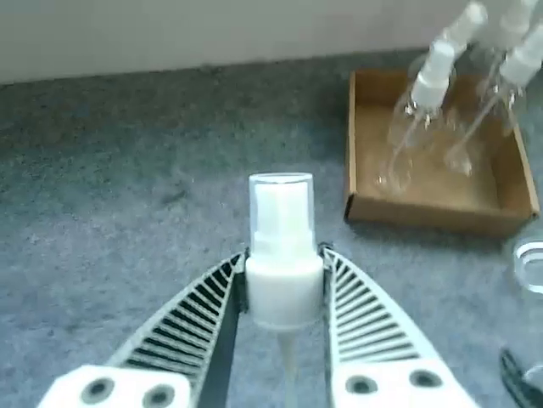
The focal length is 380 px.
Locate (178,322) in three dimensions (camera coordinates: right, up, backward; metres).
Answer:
(-0.023, -0.030, -0.098)

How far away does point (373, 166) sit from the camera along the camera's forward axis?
1.259 feet

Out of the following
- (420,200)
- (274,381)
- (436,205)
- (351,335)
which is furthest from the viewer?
(420,200)

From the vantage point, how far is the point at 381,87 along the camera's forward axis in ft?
1.369

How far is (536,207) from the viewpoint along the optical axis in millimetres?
305

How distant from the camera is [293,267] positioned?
0.381ft

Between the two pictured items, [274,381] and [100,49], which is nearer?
[274,381]

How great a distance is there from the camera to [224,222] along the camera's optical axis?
35.5cm

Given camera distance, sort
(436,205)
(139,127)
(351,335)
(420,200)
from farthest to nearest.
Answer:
(139,127) → (420,200) → (436,205) → (351,335)

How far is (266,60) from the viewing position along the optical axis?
1.553ft

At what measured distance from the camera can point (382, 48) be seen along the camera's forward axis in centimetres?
47.9

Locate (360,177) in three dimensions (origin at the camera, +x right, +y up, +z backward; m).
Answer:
(0.088, 0.027, -0.377)

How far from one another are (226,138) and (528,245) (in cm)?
30.2

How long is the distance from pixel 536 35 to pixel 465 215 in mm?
141

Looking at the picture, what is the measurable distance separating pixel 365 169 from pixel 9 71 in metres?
0.424

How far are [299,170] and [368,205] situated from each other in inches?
3.48

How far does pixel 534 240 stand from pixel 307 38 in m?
0.319

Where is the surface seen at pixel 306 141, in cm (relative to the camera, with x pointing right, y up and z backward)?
(3.8, 6.6, -40.5)

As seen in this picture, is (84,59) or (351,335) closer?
(351,335)

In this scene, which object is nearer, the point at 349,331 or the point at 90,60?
the point at 349,331

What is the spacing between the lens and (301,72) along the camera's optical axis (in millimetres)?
460

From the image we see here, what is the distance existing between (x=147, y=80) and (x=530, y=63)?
1.259 ft

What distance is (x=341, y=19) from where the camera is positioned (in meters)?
0.441
